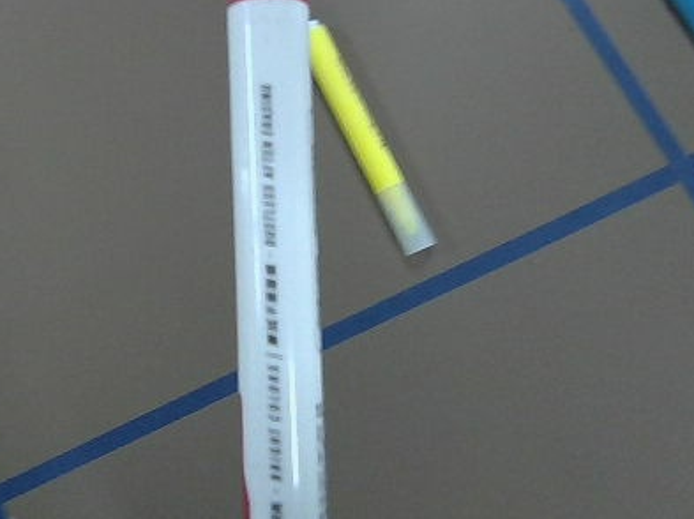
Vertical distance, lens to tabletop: 16.9 inches.
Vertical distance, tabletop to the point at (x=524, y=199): 0.0 inches.
